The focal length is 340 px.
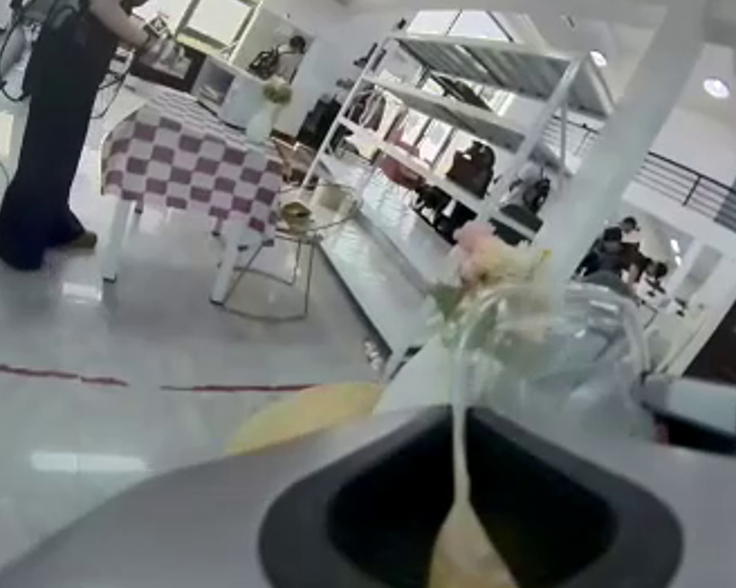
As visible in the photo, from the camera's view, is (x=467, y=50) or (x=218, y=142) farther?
(x=467, y=50)

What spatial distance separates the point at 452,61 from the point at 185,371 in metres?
2.566

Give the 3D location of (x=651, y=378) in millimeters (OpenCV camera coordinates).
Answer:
(165, 58, 158)

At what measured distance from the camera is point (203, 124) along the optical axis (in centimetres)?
129.1

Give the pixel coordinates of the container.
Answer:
[600, 340]

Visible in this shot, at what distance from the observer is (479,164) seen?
7.457 feet

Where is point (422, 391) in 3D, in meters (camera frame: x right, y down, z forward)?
(0.057, 0.107, 0.366)

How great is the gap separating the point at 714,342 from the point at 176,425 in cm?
386.4

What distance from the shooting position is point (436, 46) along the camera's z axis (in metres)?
1.986

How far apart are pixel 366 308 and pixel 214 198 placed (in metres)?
1.019

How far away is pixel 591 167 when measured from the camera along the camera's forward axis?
139.9 centimetres

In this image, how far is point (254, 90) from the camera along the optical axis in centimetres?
139.8

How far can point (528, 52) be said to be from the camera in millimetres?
1296

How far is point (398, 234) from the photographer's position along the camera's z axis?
2.017 metres

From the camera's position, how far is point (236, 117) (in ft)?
4.796

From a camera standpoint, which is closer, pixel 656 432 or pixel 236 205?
pixel 656 432

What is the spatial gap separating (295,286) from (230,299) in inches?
18.49
